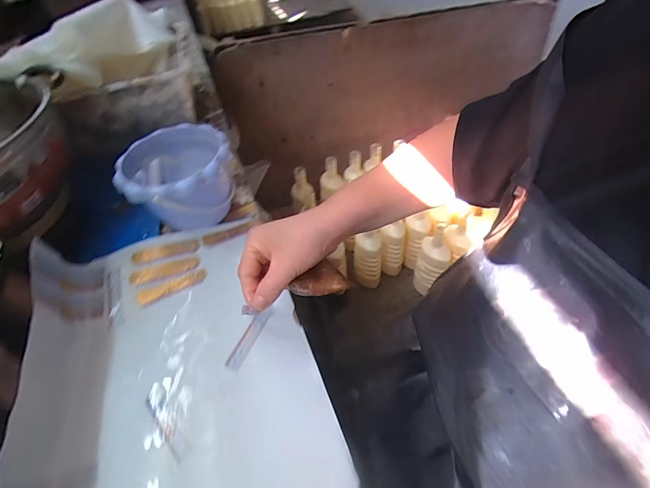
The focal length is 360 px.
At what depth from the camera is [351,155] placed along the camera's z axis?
115.7 centimetres

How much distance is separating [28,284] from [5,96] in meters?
0.30

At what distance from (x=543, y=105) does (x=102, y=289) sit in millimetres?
541

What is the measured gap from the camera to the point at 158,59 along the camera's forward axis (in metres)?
0.73

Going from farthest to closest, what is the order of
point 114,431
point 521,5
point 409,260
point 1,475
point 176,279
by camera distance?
1. point 521,5
2. point 409,260
3. point 176,279
4. point 114,431
5. point 1,475

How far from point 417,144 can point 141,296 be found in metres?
0.40

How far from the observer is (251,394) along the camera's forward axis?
0.39m

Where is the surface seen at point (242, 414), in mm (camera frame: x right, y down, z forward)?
(-88, 181, 377)

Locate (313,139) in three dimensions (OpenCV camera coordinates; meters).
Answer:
(-0.047, -0.424, 1.438)

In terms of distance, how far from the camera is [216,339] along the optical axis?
0.43 m

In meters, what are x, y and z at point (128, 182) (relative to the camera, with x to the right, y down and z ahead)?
(-0.256, -0.079, 0.462)

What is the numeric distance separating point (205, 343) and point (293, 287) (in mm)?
152

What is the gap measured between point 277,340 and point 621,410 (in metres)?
0.33

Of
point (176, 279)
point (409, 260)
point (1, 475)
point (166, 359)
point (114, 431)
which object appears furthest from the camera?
point (409, 260)

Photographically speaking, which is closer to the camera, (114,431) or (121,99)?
(114,431)

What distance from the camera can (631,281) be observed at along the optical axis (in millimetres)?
168

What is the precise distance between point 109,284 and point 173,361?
0.548 feet

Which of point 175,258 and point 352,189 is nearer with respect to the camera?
point 352,189

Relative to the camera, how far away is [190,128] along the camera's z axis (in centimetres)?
54.7

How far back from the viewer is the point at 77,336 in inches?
17.63

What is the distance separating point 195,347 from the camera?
422mm

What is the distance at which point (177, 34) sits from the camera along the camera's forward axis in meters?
0.78
